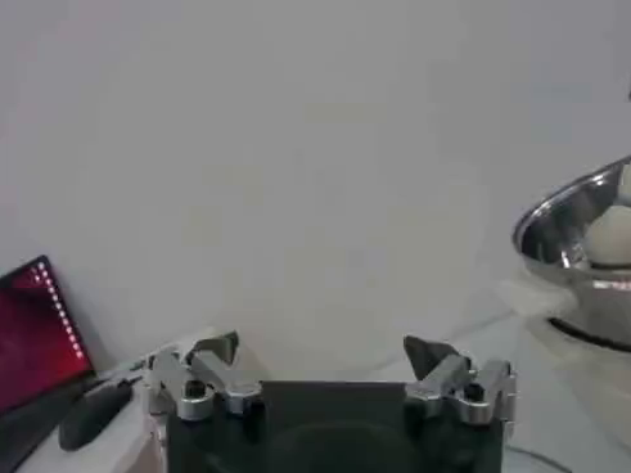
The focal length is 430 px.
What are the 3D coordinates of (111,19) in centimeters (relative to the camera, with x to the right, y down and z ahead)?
(-33.3, -35.2, 68.2)

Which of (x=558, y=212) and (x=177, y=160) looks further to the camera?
(x=177, y=160)

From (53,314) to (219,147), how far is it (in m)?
0.452

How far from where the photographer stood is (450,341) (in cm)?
72.7

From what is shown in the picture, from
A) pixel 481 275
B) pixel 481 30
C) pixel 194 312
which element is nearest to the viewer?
pixel 481 30

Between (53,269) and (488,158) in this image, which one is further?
(53,269)

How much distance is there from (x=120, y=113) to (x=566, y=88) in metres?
0.702

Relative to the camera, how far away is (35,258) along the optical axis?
30.81 inches

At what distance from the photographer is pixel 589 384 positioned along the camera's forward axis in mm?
399

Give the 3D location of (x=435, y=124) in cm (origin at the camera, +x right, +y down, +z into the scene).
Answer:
(18.3, -17.2, 65.8)

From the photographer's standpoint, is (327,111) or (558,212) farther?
(327,111)

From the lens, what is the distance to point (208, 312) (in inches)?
30.22

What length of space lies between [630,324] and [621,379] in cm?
6.3

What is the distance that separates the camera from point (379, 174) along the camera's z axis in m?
0.684

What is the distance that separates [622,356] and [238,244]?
1.812ft

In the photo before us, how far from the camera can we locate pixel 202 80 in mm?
684

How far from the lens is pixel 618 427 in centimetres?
40.0

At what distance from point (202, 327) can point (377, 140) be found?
452mm

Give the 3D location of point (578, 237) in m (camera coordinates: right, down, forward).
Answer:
(0.308, 0.001, 0.502)

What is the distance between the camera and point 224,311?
2.505ft

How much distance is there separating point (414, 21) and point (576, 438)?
0.577 meters

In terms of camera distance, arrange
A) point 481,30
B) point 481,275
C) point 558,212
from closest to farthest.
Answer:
point 558,212 → point 481,30 → point 481,275

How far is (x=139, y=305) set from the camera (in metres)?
0.780
